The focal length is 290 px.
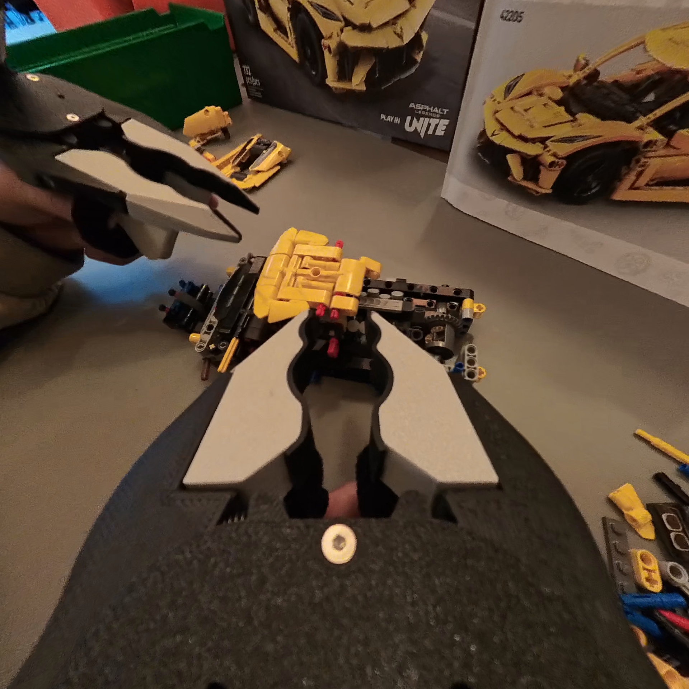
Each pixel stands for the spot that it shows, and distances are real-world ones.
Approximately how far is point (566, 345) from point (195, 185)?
0.293m

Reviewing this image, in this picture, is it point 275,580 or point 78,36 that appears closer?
point 275,580

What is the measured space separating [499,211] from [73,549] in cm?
39.1

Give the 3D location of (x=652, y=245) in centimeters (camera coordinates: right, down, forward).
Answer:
(22.1, -7.1, 20.7)

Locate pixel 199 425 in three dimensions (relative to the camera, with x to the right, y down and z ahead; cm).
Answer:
(-3.8, 2.1, 7.6)

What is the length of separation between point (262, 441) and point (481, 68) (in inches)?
11.86

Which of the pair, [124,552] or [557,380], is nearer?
[124,552]

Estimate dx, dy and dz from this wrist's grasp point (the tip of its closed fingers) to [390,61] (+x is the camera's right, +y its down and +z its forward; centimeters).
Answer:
(5.3, -30.3, 17.2)

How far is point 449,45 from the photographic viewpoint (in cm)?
28.3

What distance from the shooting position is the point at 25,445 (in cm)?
19.8

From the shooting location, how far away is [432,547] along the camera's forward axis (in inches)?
1.93

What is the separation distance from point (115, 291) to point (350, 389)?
247mm

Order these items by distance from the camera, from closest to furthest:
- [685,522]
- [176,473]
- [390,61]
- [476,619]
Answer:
1. [476,619]
2. [176,473]
3. [685,522]
4. [390,61]

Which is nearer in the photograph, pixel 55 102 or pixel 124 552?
pixel 124 552

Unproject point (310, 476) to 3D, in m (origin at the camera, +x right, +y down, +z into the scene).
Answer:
(-0.020, 0.078, 0.172)

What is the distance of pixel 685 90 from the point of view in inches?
6.33

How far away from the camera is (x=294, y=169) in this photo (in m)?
0.367

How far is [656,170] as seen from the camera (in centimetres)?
18.6

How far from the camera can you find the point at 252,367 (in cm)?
9.7

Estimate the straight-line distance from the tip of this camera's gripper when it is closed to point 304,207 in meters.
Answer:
0.222

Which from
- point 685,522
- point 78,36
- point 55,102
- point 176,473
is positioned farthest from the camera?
point 78,36

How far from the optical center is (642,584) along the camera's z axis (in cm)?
12.8

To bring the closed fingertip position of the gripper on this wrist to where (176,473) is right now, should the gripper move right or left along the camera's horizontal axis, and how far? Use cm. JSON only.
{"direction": "left", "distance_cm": 3.7}

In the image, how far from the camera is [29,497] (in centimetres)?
17.9

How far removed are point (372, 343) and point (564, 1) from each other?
239 millimetres

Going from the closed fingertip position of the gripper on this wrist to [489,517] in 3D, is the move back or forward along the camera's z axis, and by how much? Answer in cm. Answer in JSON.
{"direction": "back", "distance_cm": 9.5}

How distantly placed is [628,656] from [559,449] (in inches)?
6.04
